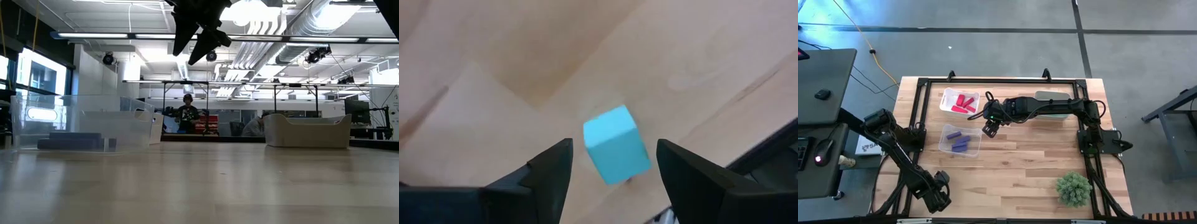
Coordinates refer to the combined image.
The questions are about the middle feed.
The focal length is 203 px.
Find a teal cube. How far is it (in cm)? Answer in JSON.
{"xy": [617, 153], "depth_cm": 11.2}
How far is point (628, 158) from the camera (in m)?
0.114
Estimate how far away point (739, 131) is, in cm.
15.3
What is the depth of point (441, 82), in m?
0.116
